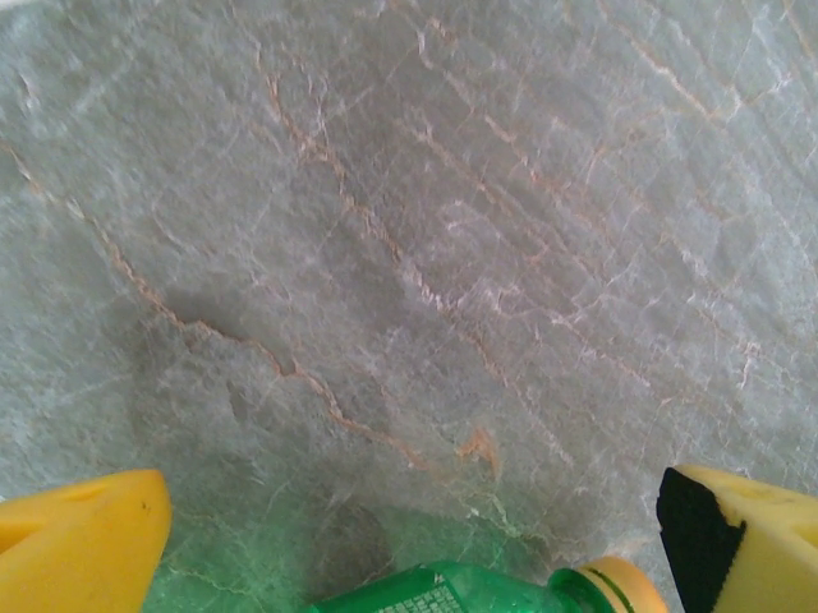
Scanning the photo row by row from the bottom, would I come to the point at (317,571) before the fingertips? yes
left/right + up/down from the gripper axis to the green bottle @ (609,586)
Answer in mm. right by 58 millimetres; down by 62 millimetres
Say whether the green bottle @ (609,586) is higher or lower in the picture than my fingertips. lower
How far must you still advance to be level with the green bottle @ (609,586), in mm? approximately 25 millimetres
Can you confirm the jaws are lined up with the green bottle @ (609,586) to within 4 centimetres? no
